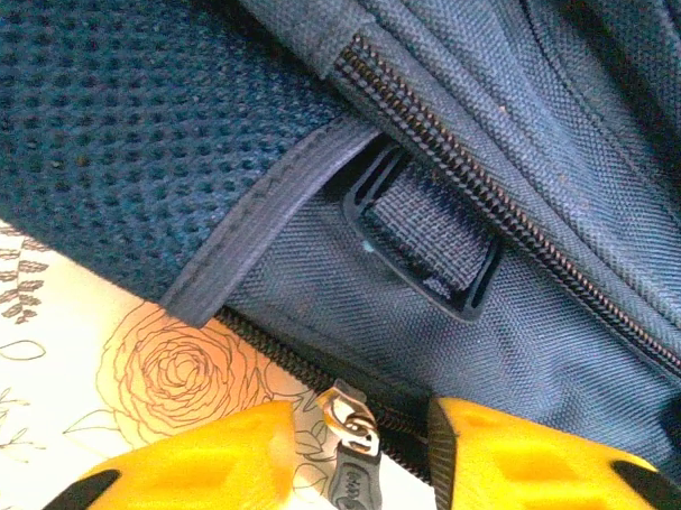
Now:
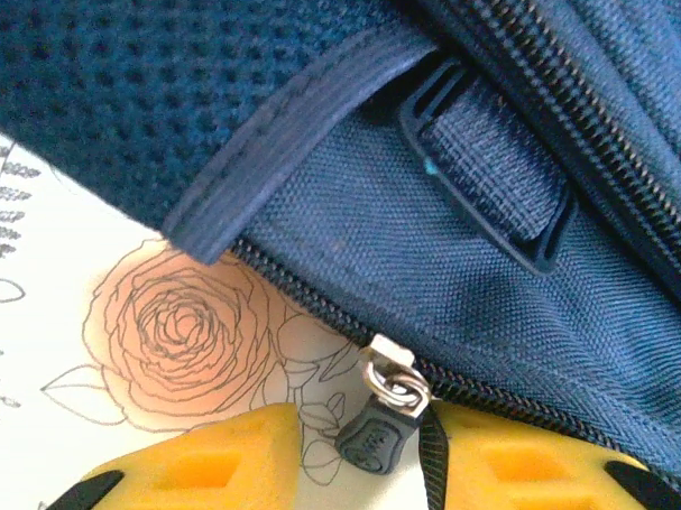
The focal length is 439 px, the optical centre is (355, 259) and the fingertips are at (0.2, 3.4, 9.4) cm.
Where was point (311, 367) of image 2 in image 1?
[296, 399]
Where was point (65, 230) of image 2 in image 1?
[78, 294]
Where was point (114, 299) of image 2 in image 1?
[122, 351]
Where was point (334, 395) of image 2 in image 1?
[317, 423]
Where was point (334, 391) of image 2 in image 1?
[317, 420]
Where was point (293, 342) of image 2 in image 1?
[279, 378]
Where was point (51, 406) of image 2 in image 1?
[72, 447]
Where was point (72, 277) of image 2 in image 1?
[85, 334]
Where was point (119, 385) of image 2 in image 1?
[129, 425]
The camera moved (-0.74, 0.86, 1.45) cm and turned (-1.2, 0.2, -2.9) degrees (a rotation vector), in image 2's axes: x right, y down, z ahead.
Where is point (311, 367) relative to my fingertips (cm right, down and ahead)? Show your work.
Match in image 1: (296, 399)
Lens distortion: small
Without the rotation = (296, 399) rotated by (1.2, -0.2, 2.9) degrees = (288, 386)
Disparity in x = 288 − 311 = -23 px
Pixels from centre = 288 − 355 = -67 px
Depth = (focal length × move right − pixels from centre × move ahead) / disparity = (439 × (-0.74) − (-67) × 1.45) / (-23) = (-324.86 − (-97.15)) / (-23) = -227.71 / (-23) = 9.9 cm
Right of the camera = (x − centre x) × depth / focal length = (311 − 355) × 9.9 / 439 = -1.0 cm
Down from the camera = (y − centre y) × depth / focal length = (367 − 259) × 9.9 / 439 = 2.4 cm
Offset = (right, down, depth) − fingertips = (-1.0, 2.4, 9.9) − (0.2, 3.4, 9.4) = (-1.2, -1.0, 0.5) cm
Between the fingers? maybe
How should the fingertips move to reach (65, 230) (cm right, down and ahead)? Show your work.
Match in image 1: (78, 294)
Lens distortion: small
Without the rotation = (78, 294) rotated by (1.2, -0.2, 2.9) degrees = (75, 271)
Disparity in y = 271 − 230 = 41 px
Pixels from centre = 271 − 259 = 12 px
Depth = (focal length × move down − pixels from centre × move ahead) / disparity = (439 × 0.86 − 12 × 1.45) / 41 = (377.54 − 17.4) / 41 = 360.14 / 41 = 8.8 cm
Right of the camera = (x − centre x) × depth / focal length = (65 − 355) × 8.8 / 439 = -5.8 cm
Down from the camera = (y − centre y) × depth / focal length = (230 − 259) × 8.8 / 439 = -0.6 cm
Offset = (right, down, depth) − fingertips = (-5.8, -0.6, 8.8) − (0.2, 3.4, 9.4) = (-6.0, -4.0, -0.6) cm
Between the fingers? no
